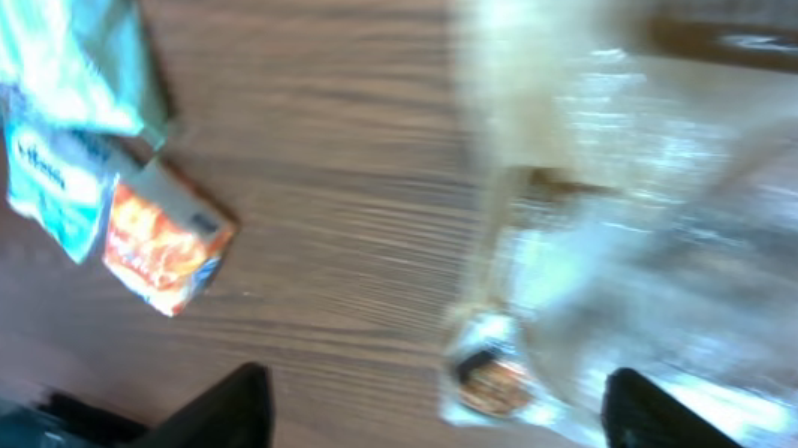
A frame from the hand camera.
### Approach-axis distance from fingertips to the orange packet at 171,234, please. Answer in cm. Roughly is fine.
The remaining forward travel before the fingers are even with the orange packet at 171,234 is 14 centimeters.

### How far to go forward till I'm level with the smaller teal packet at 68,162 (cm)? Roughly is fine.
For the fingertips to be even with the smaller teal packet at 68,162, the arm must advance 15 centimeters.

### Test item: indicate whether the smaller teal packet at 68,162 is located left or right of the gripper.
To grasp the smaller teal packet at 68,162, the jaws have to slide left.

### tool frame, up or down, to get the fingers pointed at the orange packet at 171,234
To aim directly at the orange packet at 171,234, the end effector must shift, in its own frame, down.

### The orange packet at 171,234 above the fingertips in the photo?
Yes.

